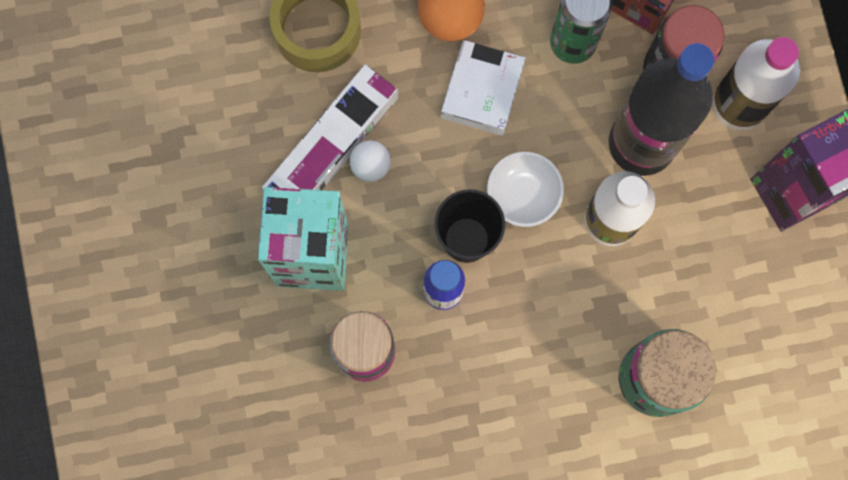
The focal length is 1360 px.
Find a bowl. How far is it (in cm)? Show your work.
Pixel: (526, 188)
Edge pixels: (507, 156), (547, 219)
Size in pixels = sqrt((547 - 507)^2 + (219 - 156)^2) = 75 px
Actual size: about 8.2 cm
Distance from the camera = focal length * actual size / size in pixels = 1360 * 8.2 / 75 = 148.7 cm
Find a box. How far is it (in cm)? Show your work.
Pixel: (482, 87)
Edge pixels: (471, 126), (493, 49)
Size in pixels = sqrt((493 - 471)^2 + (126 - 49)^2) = 80 px
Actual size: about 9.0 cm
Distance from the camera = focal length * actual size / size in pixels = 1360 * 9.0 / 80 = 153.0 cm
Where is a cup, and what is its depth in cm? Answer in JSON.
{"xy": [469, 225], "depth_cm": 148.9}
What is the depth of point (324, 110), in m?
1.515
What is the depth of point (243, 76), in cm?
152.1
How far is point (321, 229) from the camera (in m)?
1.303
